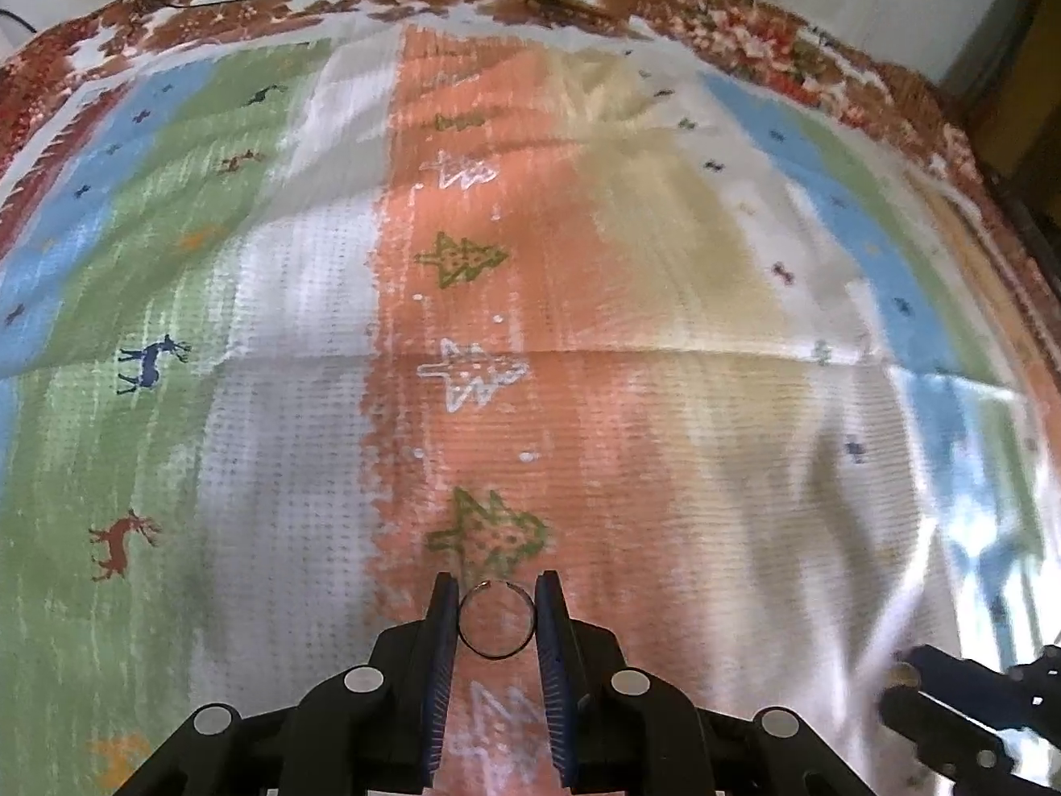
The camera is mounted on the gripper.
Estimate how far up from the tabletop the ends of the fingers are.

3.0 cm

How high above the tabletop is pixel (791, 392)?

0.0 cm

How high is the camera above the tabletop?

16.3 cm

